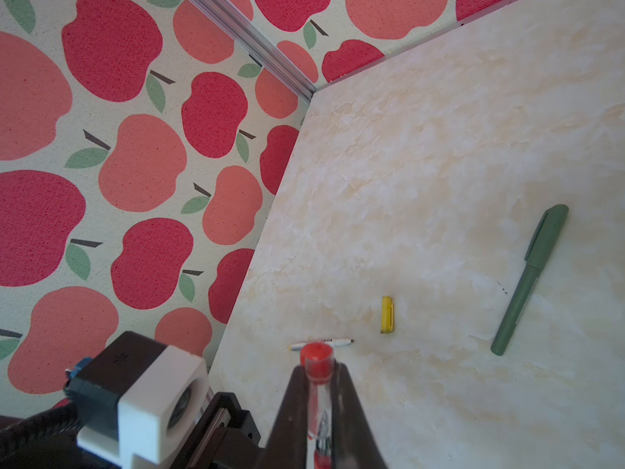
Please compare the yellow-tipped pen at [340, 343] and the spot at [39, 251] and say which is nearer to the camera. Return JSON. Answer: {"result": "yellow-tipped pen at [340, 343]"}
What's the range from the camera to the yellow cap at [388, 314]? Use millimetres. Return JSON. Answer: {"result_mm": 335}
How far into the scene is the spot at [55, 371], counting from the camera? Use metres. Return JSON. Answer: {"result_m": 0.517}
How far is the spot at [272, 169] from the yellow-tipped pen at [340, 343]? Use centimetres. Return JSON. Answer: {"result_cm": 49.2}
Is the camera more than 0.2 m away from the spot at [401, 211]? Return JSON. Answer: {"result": true}
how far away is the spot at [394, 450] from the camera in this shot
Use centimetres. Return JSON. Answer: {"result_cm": 28.7}
